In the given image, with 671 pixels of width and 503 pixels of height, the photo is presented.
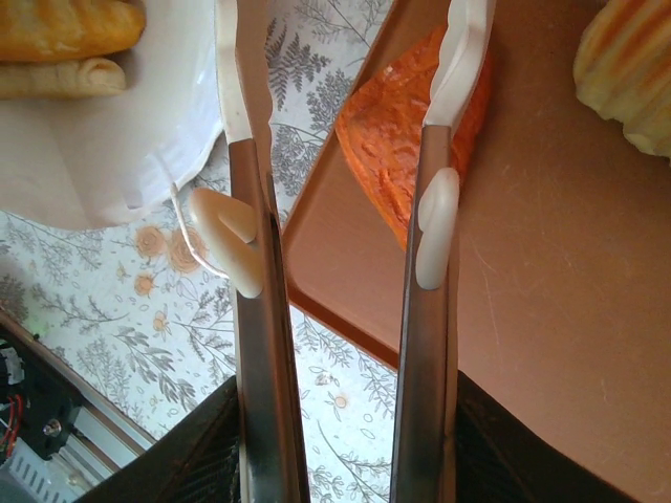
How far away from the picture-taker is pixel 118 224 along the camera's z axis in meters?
0.364

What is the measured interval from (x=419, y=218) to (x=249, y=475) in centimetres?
5.8

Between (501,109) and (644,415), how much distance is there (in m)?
0.199

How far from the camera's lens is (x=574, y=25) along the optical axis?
0.249m

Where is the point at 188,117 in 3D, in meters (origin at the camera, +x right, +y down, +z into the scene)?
(-0.128, -0.118, 0.349)

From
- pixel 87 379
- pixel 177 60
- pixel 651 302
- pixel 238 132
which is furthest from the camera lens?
pixel 87 379

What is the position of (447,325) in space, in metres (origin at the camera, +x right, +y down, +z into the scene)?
(0.021, 0.013, 0.078)

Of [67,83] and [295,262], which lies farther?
[67,83]

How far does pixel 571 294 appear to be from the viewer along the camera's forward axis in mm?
243

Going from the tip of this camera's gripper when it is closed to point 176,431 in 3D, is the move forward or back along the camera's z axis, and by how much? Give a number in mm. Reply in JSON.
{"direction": "back", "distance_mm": 31}

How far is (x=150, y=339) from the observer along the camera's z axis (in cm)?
35.4

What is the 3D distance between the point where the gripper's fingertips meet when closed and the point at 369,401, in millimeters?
205

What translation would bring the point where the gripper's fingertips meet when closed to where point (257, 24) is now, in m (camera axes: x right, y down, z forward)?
(-0.022, -0.090, 0.005)

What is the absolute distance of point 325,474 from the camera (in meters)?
0.296

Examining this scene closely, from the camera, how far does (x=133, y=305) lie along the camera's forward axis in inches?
14.24

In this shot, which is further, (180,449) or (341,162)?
(341,162)

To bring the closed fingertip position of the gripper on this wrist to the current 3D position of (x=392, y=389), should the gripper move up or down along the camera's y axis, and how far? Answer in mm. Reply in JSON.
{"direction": "down", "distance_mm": 61}

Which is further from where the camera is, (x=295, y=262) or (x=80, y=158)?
(x=80, y=158)

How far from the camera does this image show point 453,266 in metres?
0.080

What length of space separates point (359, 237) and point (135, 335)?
0.730 ft

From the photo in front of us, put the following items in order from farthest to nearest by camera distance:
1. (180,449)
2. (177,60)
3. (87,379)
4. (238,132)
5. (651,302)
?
(87,379) > (177,60) > (651,302) > (238,132) > (180,449)

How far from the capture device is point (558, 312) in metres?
0.245

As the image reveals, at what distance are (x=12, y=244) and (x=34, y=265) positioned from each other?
0.041 m

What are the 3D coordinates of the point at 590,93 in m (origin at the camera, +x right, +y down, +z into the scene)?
(0.142, -0.090, 0.226)

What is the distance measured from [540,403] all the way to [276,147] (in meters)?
0.256

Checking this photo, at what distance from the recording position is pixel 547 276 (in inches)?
9.76

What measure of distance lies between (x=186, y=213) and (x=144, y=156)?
0.233ft
